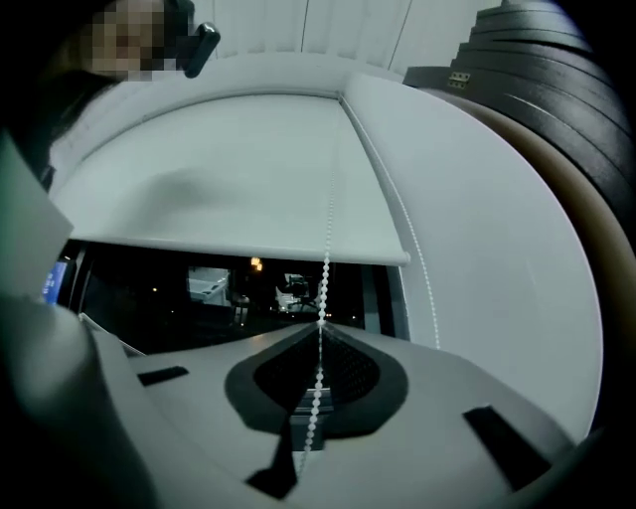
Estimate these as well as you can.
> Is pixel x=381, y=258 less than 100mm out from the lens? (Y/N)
N
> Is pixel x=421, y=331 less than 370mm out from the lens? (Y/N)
Y
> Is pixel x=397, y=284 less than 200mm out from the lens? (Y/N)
N
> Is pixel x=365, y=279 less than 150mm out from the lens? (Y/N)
N
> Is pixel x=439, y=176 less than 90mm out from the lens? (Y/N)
N
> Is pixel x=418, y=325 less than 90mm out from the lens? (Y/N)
N
